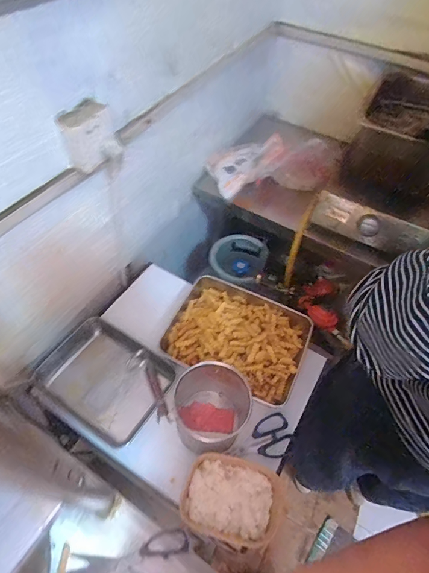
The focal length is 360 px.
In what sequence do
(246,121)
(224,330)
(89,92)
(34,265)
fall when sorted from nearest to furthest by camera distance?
(89,92), (34,265), (224,330), (246,121)

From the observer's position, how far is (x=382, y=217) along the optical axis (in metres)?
0.89

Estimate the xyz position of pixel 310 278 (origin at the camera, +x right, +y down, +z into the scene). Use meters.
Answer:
(0.314, -0.027, 1.163)

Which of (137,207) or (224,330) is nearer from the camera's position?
(224,330)

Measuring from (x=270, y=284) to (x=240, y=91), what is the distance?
2.547 feet

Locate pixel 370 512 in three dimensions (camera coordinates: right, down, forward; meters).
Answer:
(0.552, 0.799, 1.257)

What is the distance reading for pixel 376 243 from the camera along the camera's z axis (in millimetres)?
920

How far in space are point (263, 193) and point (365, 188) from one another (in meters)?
0.35

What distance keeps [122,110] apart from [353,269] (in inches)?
28.61

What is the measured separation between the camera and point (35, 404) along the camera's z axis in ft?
2.47

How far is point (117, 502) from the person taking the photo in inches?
23.09

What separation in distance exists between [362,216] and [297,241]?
181 mm

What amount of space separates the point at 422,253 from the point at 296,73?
1.01 meters

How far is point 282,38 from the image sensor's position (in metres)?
1.11

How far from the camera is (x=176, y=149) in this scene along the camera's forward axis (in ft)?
3.06

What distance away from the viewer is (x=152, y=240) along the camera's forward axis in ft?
3.55

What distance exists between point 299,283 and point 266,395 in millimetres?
510

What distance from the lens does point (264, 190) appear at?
1057mm

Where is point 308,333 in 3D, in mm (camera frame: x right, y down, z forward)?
(224, 113, 851)

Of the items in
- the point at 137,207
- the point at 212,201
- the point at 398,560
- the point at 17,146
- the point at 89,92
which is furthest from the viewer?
the point at 212,201

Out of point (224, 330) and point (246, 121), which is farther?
point (246, 121)

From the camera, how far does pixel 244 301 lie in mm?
877

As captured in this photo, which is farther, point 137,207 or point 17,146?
point 137,207
